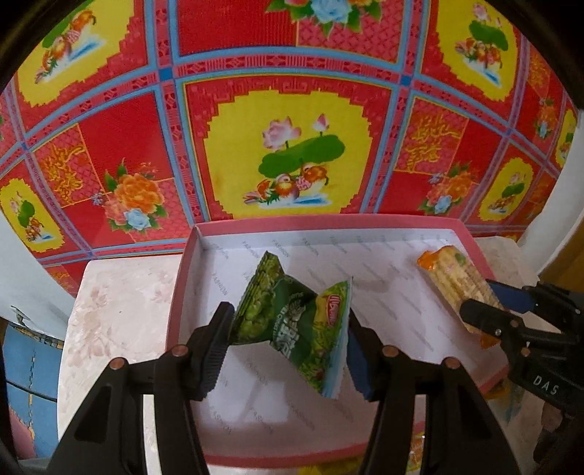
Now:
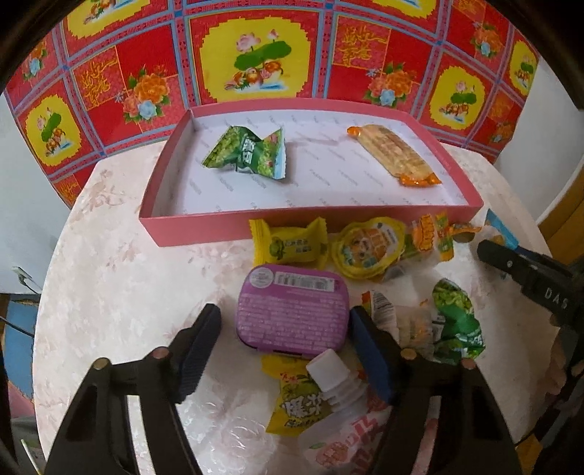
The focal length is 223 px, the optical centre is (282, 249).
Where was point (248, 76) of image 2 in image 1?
[278, 187]
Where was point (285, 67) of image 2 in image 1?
[332, 175]
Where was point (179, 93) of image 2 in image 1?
[178, 204]
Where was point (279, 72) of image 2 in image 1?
[323, 182]
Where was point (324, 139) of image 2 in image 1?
[372, 280]
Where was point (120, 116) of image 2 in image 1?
[104, 221]
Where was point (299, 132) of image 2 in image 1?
[340, 265]
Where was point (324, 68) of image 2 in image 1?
[382, 176]
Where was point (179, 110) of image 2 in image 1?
[181, 225]
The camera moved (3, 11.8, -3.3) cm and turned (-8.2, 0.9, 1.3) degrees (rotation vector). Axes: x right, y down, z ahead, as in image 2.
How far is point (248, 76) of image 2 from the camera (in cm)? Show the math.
In image 1: (278, 187)
Lens distortion: too large to triangulate
Depth ~ 18.7 cm
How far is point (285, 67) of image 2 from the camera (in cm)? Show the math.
In image 1: (332, 175)
Lens distortion: too large to triangulate
Depth ~ 18.3 cm
